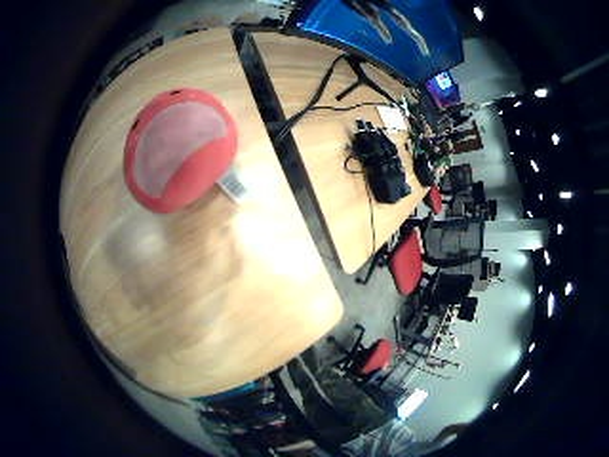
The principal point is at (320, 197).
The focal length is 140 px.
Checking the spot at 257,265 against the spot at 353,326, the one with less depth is the spot at 257,265.
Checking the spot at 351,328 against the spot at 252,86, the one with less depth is the spot at 252,86.
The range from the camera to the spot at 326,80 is 29.8 cm.
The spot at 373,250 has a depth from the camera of 33.8 cm.
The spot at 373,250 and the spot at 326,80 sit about 46.5 cm from each other.
